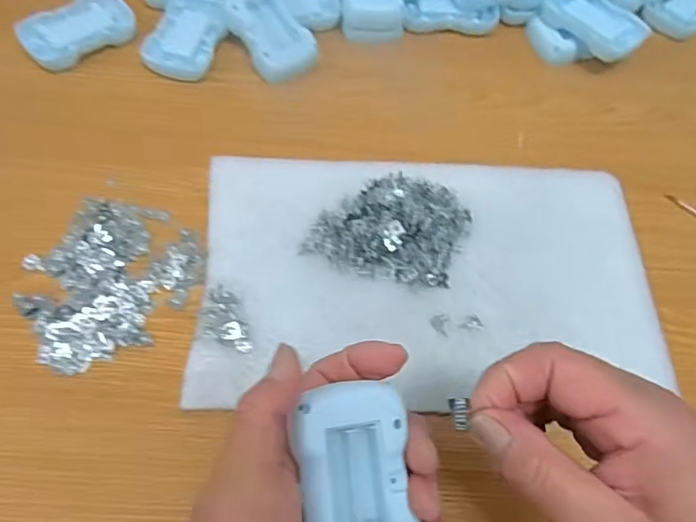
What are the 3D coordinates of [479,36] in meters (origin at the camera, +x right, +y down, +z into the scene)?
(0.122, -0.207, 0.513)

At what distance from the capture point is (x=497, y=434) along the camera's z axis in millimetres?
206

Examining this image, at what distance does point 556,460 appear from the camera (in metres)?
0.197

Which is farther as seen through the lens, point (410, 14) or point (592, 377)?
point (410, 14)

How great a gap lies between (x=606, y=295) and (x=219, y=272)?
259mm

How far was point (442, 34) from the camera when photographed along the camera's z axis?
0.509m

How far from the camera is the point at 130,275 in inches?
14.00

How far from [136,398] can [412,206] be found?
0.710 ft

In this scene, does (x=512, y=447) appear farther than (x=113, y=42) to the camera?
No

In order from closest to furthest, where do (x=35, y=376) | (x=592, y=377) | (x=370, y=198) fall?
(x=592, y=377) < (x=35, y=376) < (x=370, y=198)

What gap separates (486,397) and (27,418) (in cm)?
26.4

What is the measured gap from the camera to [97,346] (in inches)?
12.96

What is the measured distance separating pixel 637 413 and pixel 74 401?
0.961ft

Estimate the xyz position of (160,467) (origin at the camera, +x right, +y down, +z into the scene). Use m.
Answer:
(-0.107, 0.117, 0.304)

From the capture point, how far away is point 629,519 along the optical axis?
0.605ft

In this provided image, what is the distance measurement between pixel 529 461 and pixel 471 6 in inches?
17.16

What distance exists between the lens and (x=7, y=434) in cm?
30.7

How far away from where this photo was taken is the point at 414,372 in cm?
32.9

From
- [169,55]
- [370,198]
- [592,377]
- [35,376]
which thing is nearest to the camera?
[592,377]

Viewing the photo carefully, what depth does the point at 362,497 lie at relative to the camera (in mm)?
235

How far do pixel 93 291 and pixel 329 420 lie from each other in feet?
0.663

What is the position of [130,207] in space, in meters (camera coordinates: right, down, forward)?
(-0.154, -0.037, 0.385)
